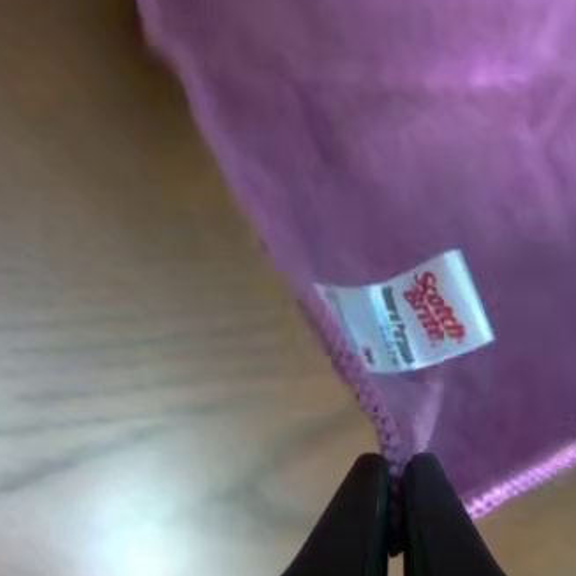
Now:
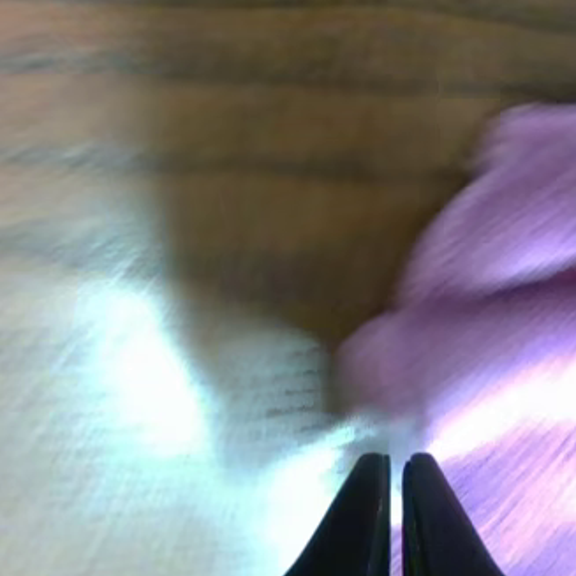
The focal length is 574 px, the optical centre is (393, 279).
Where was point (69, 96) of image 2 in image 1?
out of view
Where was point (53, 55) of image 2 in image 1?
out of view
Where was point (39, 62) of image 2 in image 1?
out of view
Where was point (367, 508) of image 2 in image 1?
on the gripper
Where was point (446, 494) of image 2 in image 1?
on the gripper
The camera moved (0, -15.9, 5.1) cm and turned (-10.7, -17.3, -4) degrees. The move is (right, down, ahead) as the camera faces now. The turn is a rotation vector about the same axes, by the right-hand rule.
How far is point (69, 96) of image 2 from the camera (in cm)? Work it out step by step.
Same point in image 1: out of view, so can't triangulate
Estimated depth ≈ 8.5 cm
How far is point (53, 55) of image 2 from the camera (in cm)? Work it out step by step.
Same point in image 1: out of view, so can't triangulate
Estimated depth ≈ 8.3 cm
